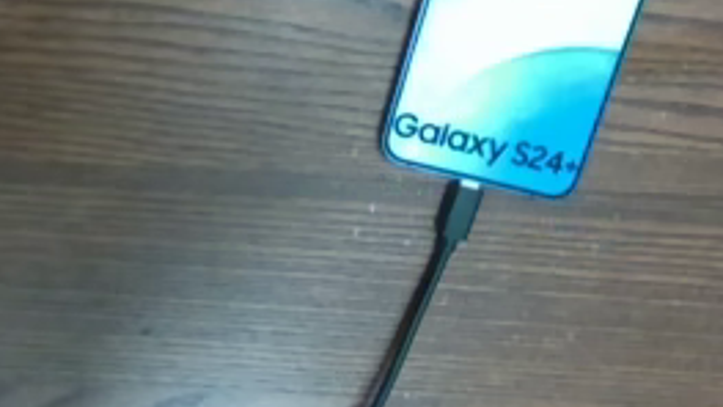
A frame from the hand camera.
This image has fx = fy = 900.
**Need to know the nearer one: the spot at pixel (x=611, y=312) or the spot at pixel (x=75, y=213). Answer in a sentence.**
Looking at the spot at pixel (x=611, y=312) and the spot at pixel (x=75, y=213), the camera sits closer to the spot at pixel (x=75, y=213).

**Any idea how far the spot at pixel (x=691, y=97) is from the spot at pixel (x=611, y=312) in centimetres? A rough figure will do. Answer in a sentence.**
The distance from the spot at pixel (x=691, y=97) to the spot at pixel (x=611, y=312) is 9 cm.

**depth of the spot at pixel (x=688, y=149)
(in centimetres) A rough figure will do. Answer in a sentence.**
Looking through the camera, the spot at pixel (x=688, y=149) is about 36 cm away.

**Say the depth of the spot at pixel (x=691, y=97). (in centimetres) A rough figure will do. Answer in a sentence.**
Relative to the camera, the spot at pixel (x=691, y=97) sits at a depth of 36 cm.

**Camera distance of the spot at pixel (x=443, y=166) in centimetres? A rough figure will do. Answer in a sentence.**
Along the camera's viewing axis, the spot at pixel (x=443, y=166) is 34 cm out.

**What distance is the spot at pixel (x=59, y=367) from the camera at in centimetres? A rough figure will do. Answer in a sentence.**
The range from the camera to the spot at pixel (x=59, y=367) is 34 cm.

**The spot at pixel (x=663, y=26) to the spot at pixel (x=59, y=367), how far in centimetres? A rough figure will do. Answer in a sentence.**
Measured point to point, the spot at pixel (x=663, y=26) and the spot at pixel (x=59, y=367) are 26 cm apart.

